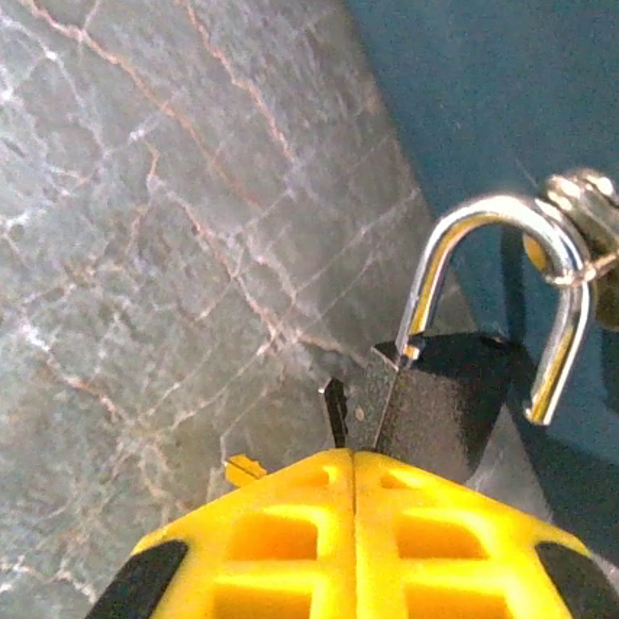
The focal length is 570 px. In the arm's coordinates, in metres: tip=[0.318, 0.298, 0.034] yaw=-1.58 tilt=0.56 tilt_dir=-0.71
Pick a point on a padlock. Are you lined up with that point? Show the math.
Padlock: at (448, 395)
Where the gripper would land: (330, 447)
Error right in the picture: about 0.014 m
Error up in the picture: about 0.013 m
Picture right, in the arm's axes = (cos(yaw), sin(yaw)) = (cos(-1.58), sin(-1.58)) = (-0.009, -1.000)
Picture up, in the arm's axes = (-sin(yaw), cos(yaw)) = (1.000, -0.009)
Move = error right * picture right + error up * picture up = 0.014 * (-0.009, -1.000) + 0.013 * (1.000, -0.009) = (0.013, -0.014) m
Target = tip + move = (0.318, 0.298) + (0.013, -0.014) = (0.331, 0.284) m
Distance to move = sqrt(0.013^2 + (-0.014)^2) = 0.019 m
Lined up (within 0.02 m)? 0.019 < 0.02, so yes
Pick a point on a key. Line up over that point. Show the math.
Key: at (337, 413)
Where the gripper would land: (330, 447)
Error right in the picture: about 0.001 m
Error up in the picture: about 0.006 m
Picture right, in the arm's axes = (cos(yaw), sin(yaw)) = (cos(-1.58), sin(-1.58)) = (-0.009, -1.000)
Picture up, in the arm's axes = (-sin(yaw), cos(yaw)) = (1.000, -0.009)
Move = error right * picture right + error up * picture up = 0.001 * (-0.009, -1.000) + 0.006 * (1.000, -0.009) = (0.006, -0.001) m
Target = tip + move = (0.318, 0.298) + (0.006, -0.001) = (0.324, 0.297) m
Distance to move = sqrt(0.006^2 + (-0.001)^2) = 0.006 m
Lined up before the move (within 0.02 m)? 0.006 < 0.02, so yes
